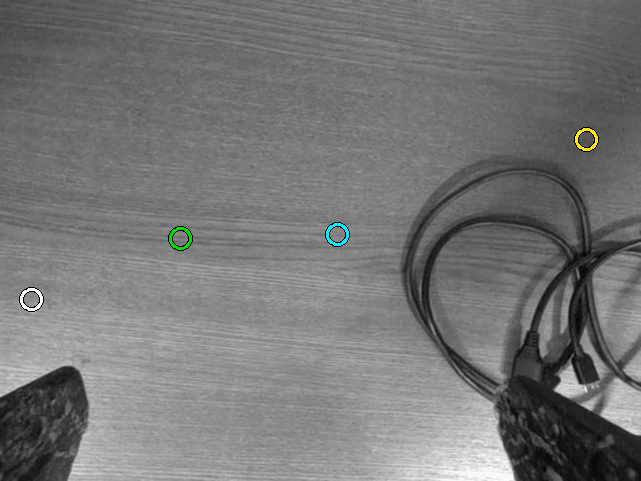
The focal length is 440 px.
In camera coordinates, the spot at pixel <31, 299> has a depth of 12.8in.
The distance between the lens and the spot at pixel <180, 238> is 13.4in.
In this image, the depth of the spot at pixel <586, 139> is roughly 14.8in.
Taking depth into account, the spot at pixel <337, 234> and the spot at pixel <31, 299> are 9.6in apart.
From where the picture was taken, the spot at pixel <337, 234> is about 13.8in away.
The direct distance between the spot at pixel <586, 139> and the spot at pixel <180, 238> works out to 13.7in.
